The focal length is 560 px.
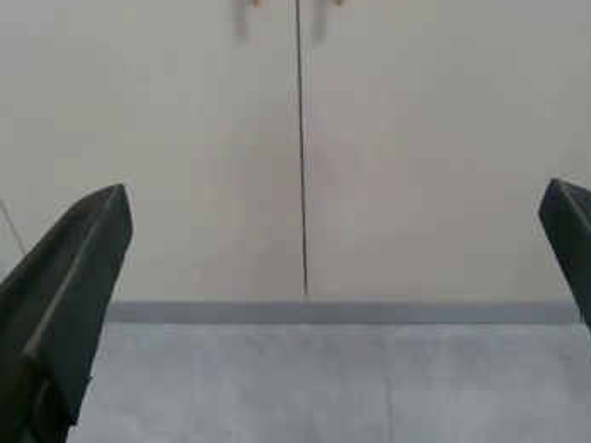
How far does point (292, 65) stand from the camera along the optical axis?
601 mm

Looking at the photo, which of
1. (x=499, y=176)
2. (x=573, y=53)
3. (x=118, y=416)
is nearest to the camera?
(x=573, y=53)

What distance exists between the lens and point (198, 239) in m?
0.76

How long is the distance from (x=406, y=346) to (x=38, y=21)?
0.69 m

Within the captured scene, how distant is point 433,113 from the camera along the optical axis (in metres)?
0.64

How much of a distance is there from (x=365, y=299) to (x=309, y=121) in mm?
312

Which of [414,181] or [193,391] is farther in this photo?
[193,391]

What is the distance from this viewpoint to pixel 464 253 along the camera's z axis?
0.77 m

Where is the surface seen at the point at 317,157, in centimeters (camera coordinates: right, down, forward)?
(2.6, -7.7, 67.5)

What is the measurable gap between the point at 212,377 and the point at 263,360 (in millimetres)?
84

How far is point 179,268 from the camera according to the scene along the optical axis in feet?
2.62

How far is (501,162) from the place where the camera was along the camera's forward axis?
2.221ft

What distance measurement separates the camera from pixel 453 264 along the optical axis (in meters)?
0.79

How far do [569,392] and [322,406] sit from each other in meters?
0.37

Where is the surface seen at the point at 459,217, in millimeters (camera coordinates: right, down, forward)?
(215, -6, 733)

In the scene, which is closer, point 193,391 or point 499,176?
point 499,176

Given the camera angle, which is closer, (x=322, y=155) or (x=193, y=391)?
(x=322, y=155)

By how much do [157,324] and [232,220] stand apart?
1.021 feet

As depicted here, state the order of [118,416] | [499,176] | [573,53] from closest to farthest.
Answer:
[573,53], [499,176], [118,416]

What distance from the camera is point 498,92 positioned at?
61.8cm

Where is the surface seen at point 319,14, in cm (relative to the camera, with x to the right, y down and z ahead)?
(2.4, -21.1, 56.6)

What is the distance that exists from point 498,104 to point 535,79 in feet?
0.15

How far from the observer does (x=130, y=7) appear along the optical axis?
56.4 centimetres
